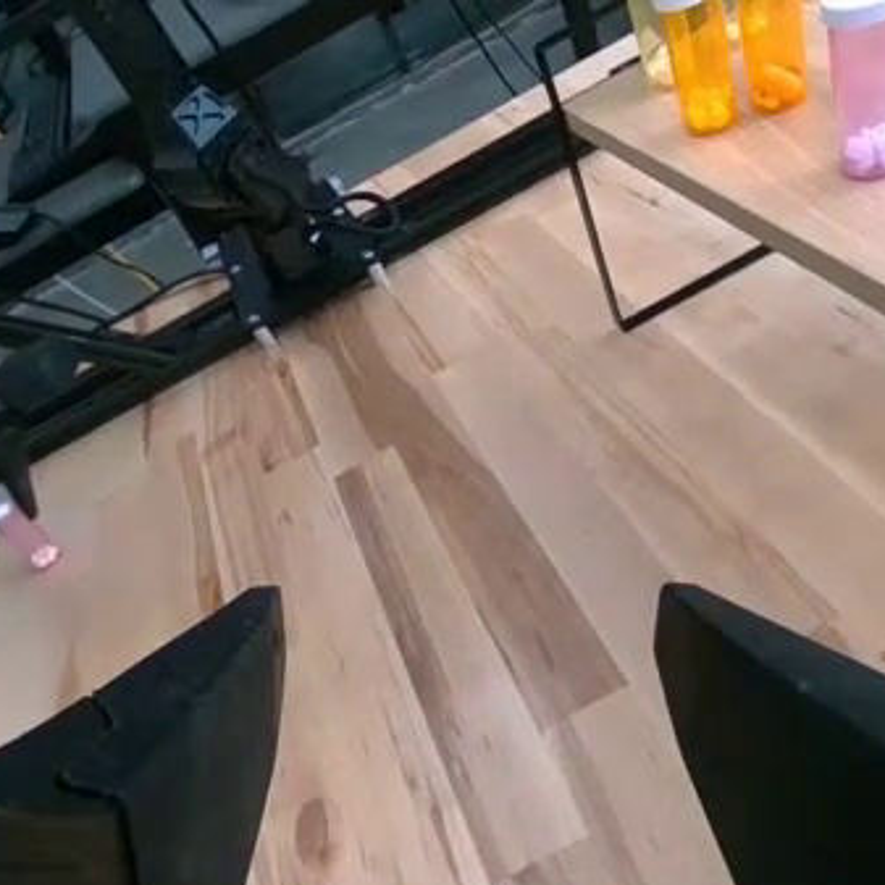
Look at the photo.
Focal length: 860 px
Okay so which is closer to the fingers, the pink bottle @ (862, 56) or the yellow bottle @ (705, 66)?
pink bottle
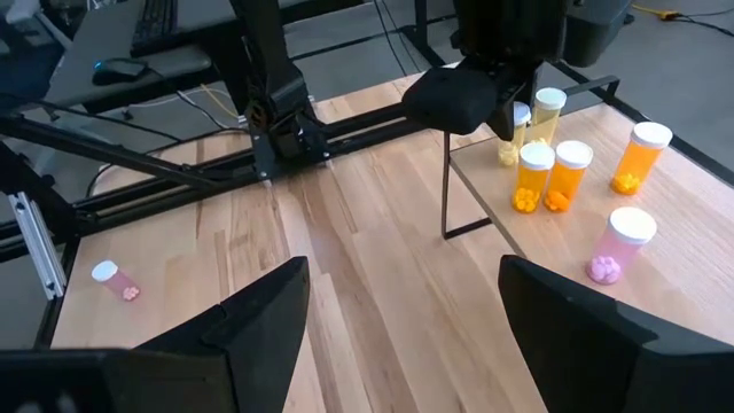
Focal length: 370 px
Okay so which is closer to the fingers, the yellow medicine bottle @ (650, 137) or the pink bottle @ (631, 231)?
pink bottle
